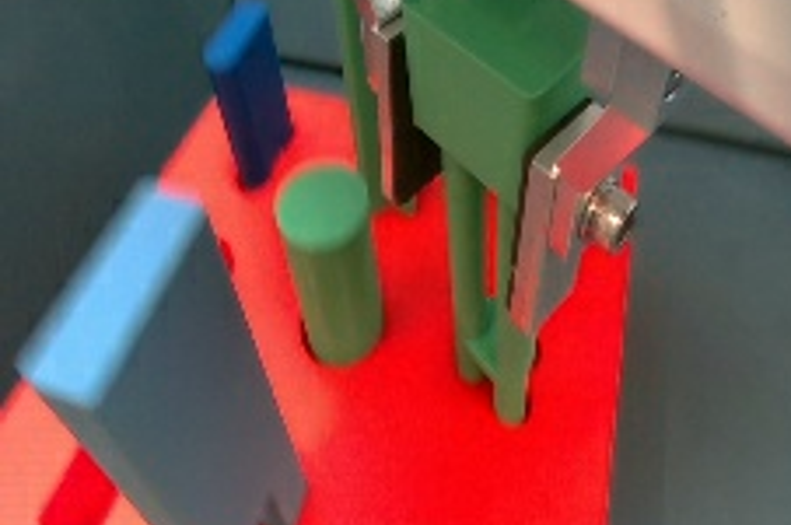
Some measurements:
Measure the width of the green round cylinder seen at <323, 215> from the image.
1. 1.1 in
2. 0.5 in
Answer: 1.
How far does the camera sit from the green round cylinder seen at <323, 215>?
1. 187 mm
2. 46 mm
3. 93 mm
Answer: 1.
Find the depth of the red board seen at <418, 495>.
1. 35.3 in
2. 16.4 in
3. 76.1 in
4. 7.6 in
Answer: 4.
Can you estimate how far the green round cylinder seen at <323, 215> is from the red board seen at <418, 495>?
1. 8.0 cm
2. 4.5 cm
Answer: 1.
